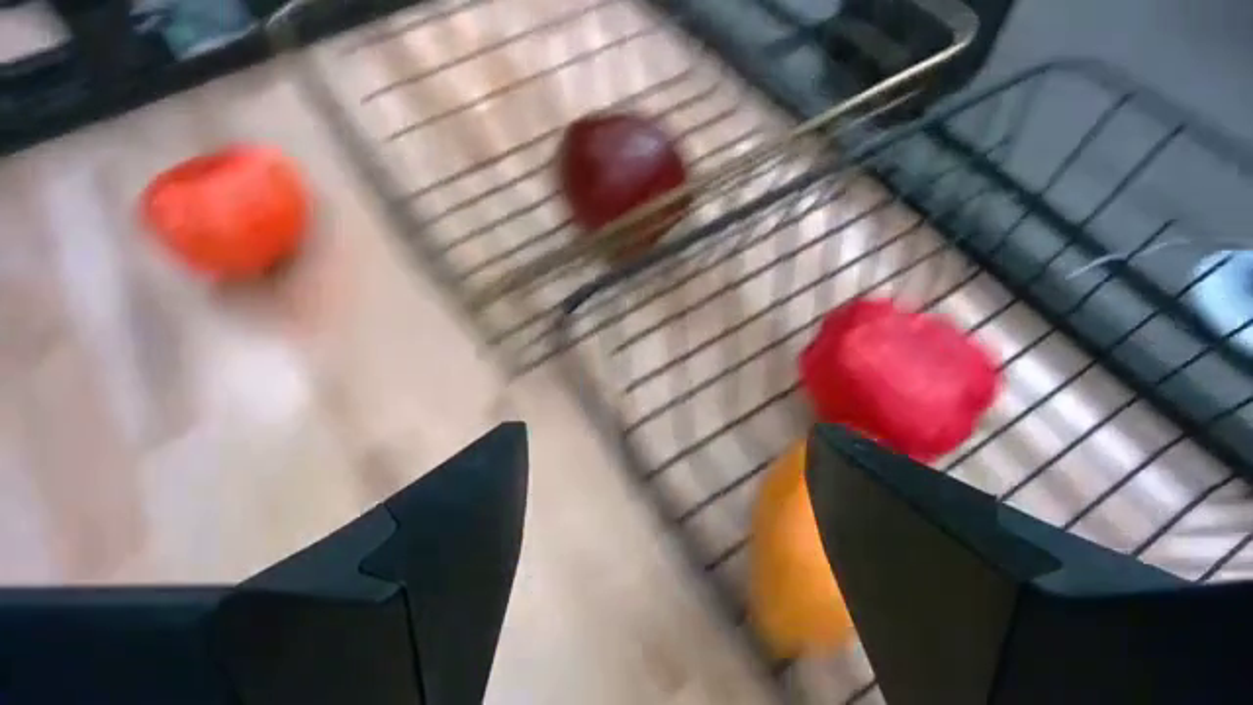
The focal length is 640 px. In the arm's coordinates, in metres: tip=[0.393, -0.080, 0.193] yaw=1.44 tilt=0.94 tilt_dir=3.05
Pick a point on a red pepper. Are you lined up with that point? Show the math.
Red pepper: pixel (897, 375)
Going straight down, the gripper lands at: (668, 643)
Gap right in the image ≈ 0.098 m
Gap up in the image ≈ 0.096 m
Image right, in the arm's axes = (cos(yaw), sin(yaw)) = (cos(1.44), sin(1.44)) = (0.130, 0.991)
Image up, in the arm's axes = (-sin(yaw), cos(yaw)) = (-0.991, 0.130)
Move = gap right * image right + gap up * image up = 0.098 * (0.130, 0.991) + 0.096 * (-0.991, 0.130) = (-0.082, 0.110) m
New position = tip + move = (0.393, -0.080) + (-0.082, 0.110) = (0.311, 0.030) m
Length of the move = sqrt((-0.082)^2 + 0.110^2) = 0.137 m
Lined up (within 0.02 m)? 0.137 >= 0.02, so no
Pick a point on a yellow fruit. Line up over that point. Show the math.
Yellow fruit: pixel (797, 613)
Going straight down, the gripper lands at: (668, 643)
Gap right in the image ≈ 0.047 m
Gap up in the image ≈ 0.003 m
Image right, in the arm's axes = (cos(yaw), sin(yaw)) = (cos(1.44), sin(1.44)) = (0.130, 0.991)
Image up, in the arm's axes = (-sin(yaw), cos(yaw)) = (-0.991, 0.130)
Move = gap right * image right + gap up * image up = 0.047 * (0.130, 0.991) + 0.003 * (-0.991, 0.130) = (0.003, 0.047) m
New position = tip + move = (0.393, -0.080) + (0.003, 0.047) = (0.396, -0.033) m
Length of the move = sqrt(0.003^2 + 0.047^2) = 0.047 m
Lined up before the move (within 0.02 m)? 0.047 >= 0.02, so no
